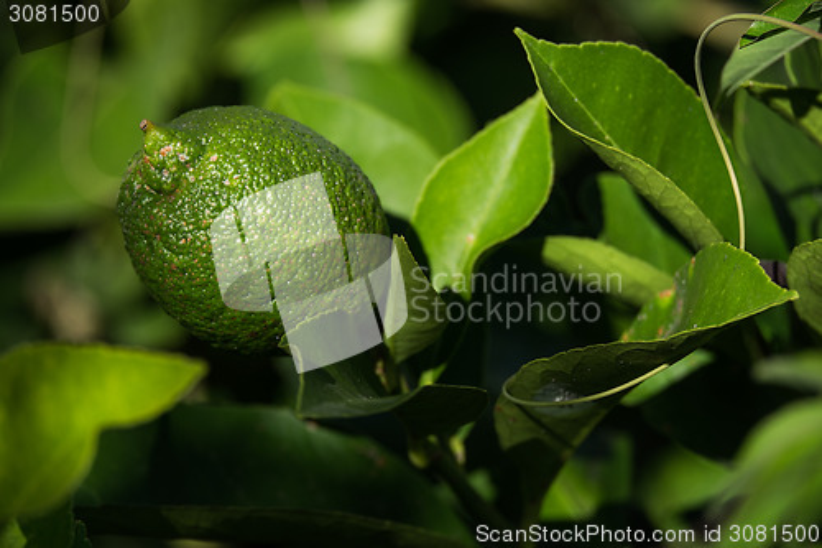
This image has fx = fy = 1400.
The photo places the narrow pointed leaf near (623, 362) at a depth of 30.1 centimetres.
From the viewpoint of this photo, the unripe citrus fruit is 29.9 centimetres away.
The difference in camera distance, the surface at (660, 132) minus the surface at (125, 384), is 9.3 centimetres.
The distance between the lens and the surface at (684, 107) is 34.0 centimetres.
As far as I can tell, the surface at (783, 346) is 36.0 centimetres from the camera.
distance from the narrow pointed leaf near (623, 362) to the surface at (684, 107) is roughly 7.4 centimetres
